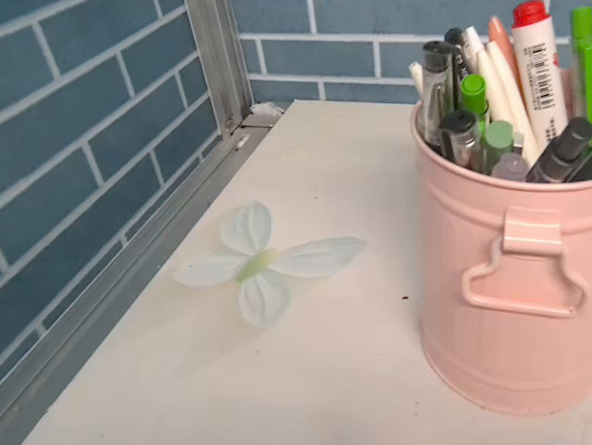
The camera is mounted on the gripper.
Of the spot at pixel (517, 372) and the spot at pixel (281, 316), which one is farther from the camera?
the spot at pixel (281, 316)
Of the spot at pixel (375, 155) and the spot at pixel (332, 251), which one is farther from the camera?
the spot at pixel (375, 155)
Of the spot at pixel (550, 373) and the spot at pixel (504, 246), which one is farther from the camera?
the spot at pixel (550, 373)
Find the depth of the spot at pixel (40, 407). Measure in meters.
0.283 meters
